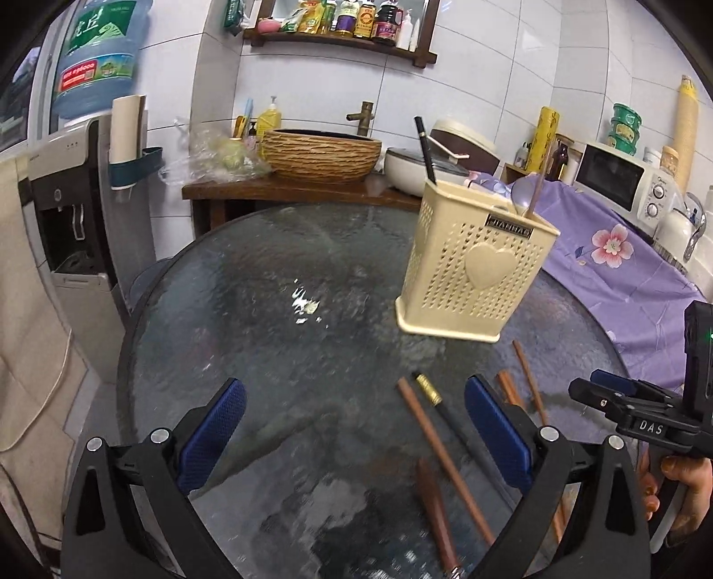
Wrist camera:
Query: what's the real distance the surface at (473,183) to the surface at (476,179)
I need it in centimetres.
Result: Roughly 9.4cm
Query: The surface at (502,289) — depth, in centimetres?
Result: Roughly 26.0cm
Query: Straight-line distance, the surface at (415,205) to the surface at (236,260), in centimetres?
Result: Roughly 54.9cm
